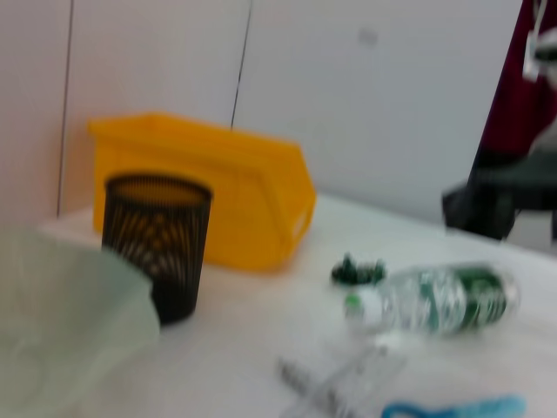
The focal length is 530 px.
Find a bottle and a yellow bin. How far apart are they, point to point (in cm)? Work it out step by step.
Bottle: pixel (447, 300), depth ≈ 44.5 cm
Yellow bin: pixel (256, 174), depth ≈ 47.9 cm
Gap across the image ≈ 19.3 cm
Depth gap = 47.9 − 44.5 = 3.4 cm
Total distance = √(gap across the image² + depth gap²) = √(19.3² + 3.4²) = 19.6 cm
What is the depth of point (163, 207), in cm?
37.5
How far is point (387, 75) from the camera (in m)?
0.829
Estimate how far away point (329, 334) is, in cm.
44.1
